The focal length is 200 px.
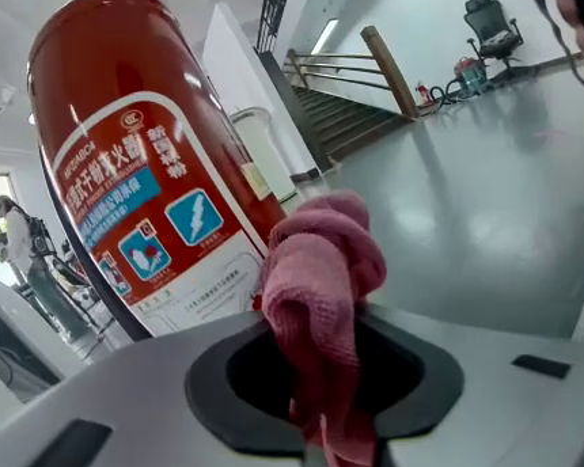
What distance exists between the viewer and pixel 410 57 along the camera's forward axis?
7.769 ft

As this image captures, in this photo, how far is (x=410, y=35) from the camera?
2067 mm

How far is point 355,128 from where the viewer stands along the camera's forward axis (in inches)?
87.82

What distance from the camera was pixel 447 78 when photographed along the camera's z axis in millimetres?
2064

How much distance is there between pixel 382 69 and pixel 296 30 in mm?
2381

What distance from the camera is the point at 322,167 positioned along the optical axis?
1896 millimetres

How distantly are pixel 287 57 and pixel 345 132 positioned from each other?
3.109 meters

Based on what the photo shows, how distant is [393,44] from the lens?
2.452m

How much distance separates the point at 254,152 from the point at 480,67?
266.8cm

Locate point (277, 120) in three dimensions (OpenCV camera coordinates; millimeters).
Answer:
(-153, -1044, 1731)

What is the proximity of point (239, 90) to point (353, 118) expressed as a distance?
154.7 cm

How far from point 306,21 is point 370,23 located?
4.009 feet

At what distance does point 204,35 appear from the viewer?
14.411 feet

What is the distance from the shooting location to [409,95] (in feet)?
6.087

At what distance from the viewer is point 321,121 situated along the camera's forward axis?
2.608 m

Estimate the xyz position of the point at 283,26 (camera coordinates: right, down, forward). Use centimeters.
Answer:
(-31.7, -399.5, 285.3)

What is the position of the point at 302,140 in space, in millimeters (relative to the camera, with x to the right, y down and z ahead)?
(80, -846, 1745)
